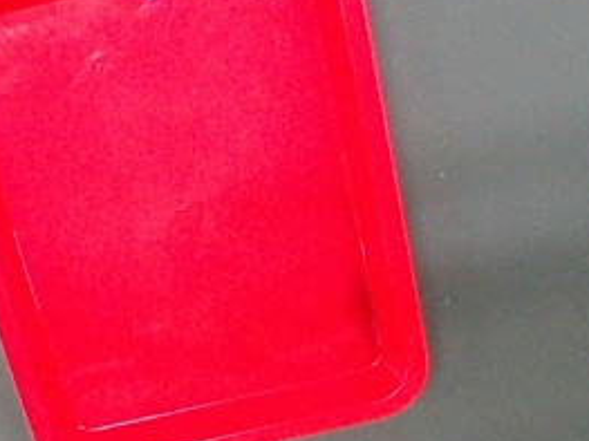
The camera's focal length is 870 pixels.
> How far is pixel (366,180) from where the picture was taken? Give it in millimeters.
554
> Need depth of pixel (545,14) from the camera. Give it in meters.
0.560
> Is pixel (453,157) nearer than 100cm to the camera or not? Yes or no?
yes
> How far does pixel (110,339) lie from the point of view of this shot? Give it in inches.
22.5
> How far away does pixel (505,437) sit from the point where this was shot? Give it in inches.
24.9
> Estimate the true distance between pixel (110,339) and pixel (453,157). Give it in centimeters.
25.2
